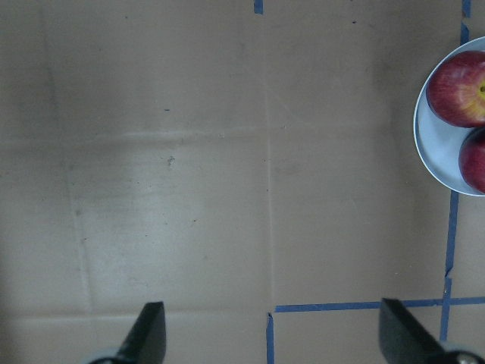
Prompt: Shift needed to aim at the plate seen at (432, 152), excluding any forward motion? Report lengths in cm. Positive means left and down.
Response: -21.2, -7.0

Prompt: Distance from the jaw tips to the plate seen at (432, 152) along the approach axis? Report lengths in cm.
Response: 26.6

